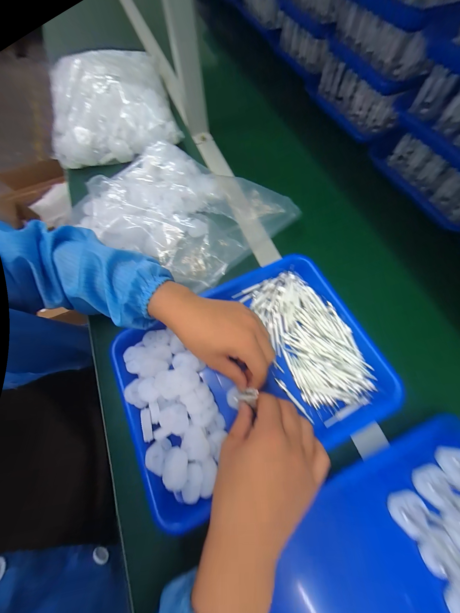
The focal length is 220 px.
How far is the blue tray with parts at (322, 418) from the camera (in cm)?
30.2
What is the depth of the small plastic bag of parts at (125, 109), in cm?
47.8
